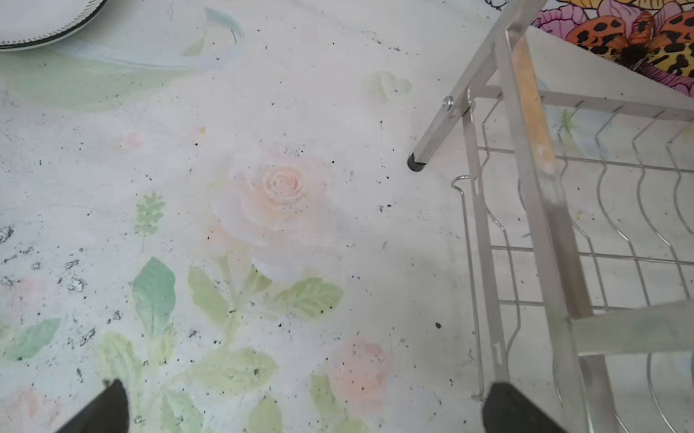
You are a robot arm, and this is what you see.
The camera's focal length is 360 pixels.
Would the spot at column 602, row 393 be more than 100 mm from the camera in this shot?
Yep
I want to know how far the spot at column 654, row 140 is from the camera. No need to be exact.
Approx. 426 mm
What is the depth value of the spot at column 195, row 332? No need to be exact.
Approx. 257 mm
